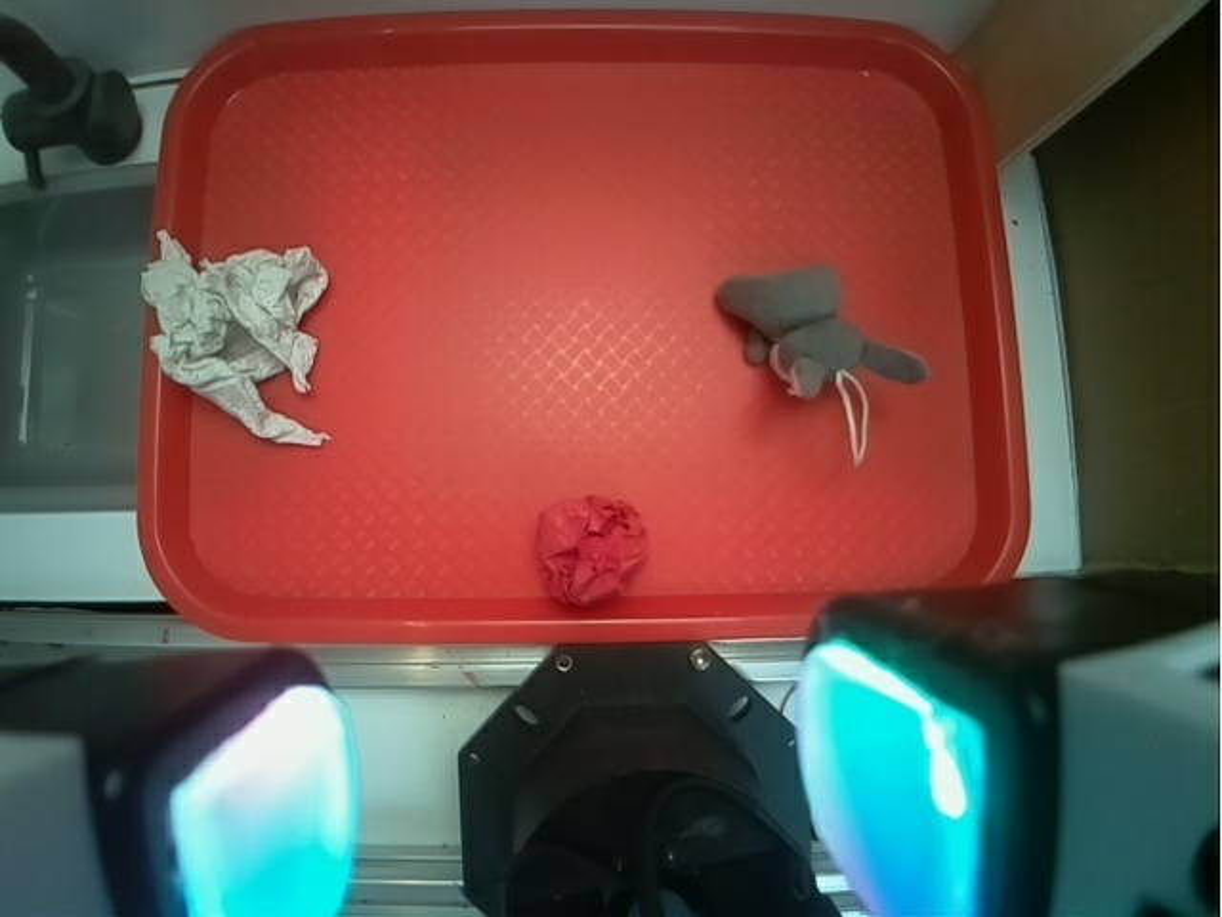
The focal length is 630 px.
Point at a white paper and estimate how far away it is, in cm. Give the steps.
Pixel: (231, 314)
Edges: (151, 339), (314, 339)
Span in the image = 314 - 151 = 163 px
Actual span ≈ 6.6 cm
Distance = focal length · actual span / span in the image = 630 · 6.6 / 163 = 25.5 cm
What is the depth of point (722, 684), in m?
0.251
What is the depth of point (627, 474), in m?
0.288
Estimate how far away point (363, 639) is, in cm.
27.3
